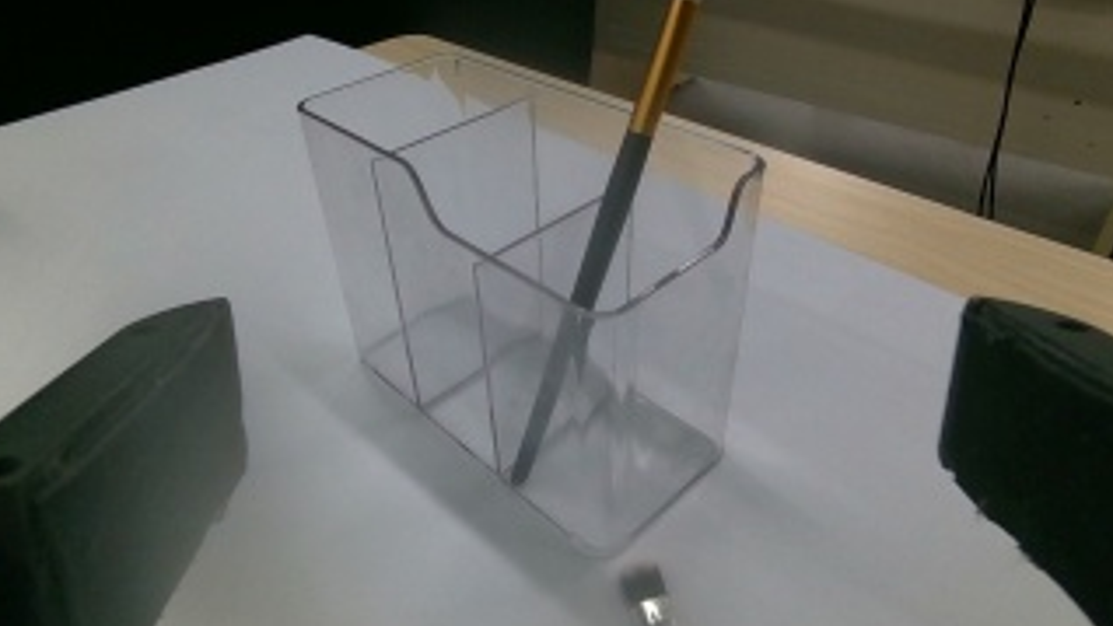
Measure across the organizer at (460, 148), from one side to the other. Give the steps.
Real size: about 11.7 cm
Edge pixels: (483, 463), (540, 79)
Size in the image = sqrt((540 - 483)^2 + (463 - 79)^2) = 388 px
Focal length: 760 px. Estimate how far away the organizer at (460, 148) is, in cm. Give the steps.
Depth = focal length * real size / size in the image = 760 * 11.7 / 388 = 22.9 cm
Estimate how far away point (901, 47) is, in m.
1.306
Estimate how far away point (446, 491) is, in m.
0.229
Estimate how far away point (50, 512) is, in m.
0.053
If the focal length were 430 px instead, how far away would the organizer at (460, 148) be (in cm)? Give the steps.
Depth = focal length * real size / size in the image = 430 * 11.7 / 388 = 13.0 cm
